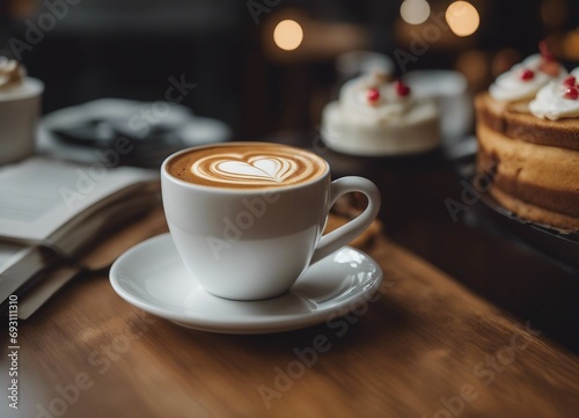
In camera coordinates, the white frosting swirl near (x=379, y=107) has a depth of 84 centimetres.
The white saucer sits 56 centimetres from the camera.
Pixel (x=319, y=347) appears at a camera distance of 56 centimetres.
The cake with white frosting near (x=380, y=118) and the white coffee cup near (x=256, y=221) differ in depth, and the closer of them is the white coffee cup.
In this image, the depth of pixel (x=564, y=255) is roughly 60 centimetres.
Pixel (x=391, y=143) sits 83 centimetres from the camera.
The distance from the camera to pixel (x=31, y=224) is 63 centimetres.
